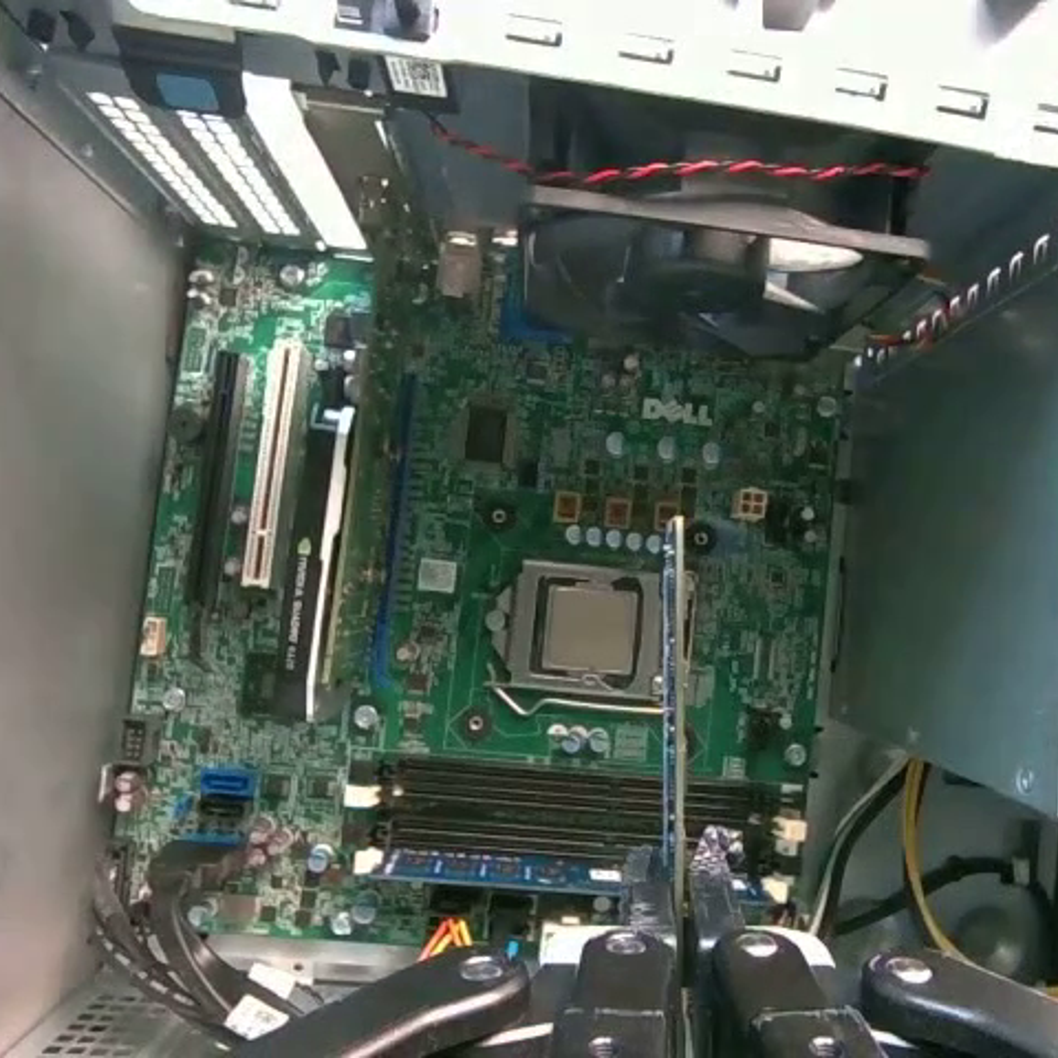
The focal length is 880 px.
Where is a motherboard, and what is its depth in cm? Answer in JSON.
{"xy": [400, 673], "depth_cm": 31.4}
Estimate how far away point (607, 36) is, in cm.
17.1
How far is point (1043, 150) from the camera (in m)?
0.181
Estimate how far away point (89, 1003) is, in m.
0.283
